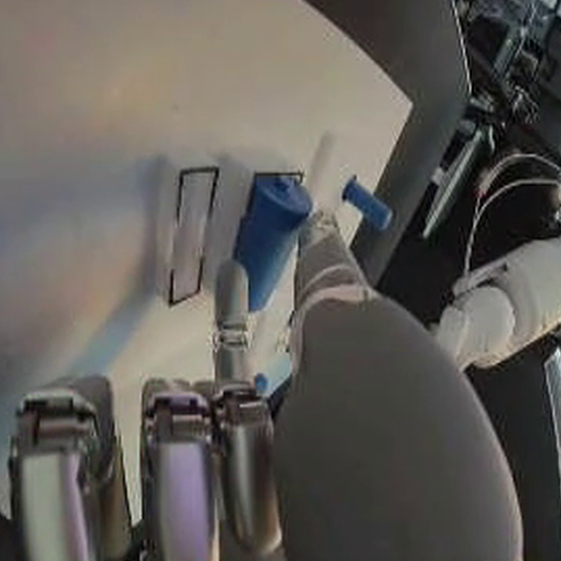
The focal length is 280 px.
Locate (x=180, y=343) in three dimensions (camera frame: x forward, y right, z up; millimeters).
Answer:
(170, -64, -30)

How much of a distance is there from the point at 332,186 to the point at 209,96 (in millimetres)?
136

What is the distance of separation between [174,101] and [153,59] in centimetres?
1.6

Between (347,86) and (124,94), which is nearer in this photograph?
(124,94)

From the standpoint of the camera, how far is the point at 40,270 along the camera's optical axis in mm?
80

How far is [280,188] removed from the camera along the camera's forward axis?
134 mm

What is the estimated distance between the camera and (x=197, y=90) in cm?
10.2

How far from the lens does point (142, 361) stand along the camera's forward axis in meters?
0.148

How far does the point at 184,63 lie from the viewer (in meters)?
0.092

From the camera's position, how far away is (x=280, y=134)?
0.151m

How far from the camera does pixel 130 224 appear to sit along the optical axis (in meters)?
0.106

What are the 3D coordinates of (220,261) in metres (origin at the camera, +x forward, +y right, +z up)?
(0.141, -0.030, 0.008)

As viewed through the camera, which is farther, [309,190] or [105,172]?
[309,190]

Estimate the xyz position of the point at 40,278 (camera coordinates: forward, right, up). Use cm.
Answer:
(8.1, -8.6, 0.5)

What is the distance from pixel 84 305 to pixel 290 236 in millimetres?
98

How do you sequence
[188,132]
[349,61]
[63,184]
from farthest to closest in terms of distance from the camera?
1. [349,61]
2. [188,132]
3. [63,184]

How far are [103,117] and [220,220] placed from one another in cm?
6.2

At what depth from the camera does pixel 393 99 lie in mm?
237

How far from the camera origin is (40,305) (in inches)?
3.31

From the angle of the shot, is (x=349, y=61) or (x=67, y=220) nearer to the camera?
(x=67, y=220)

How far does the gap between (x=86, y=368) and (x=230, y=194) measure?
3.74 inches

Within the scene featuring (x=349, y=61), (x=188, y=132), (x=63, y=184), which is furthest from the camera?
(x=349, y=61)

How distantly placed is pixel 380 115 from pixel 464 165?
5.169 ft
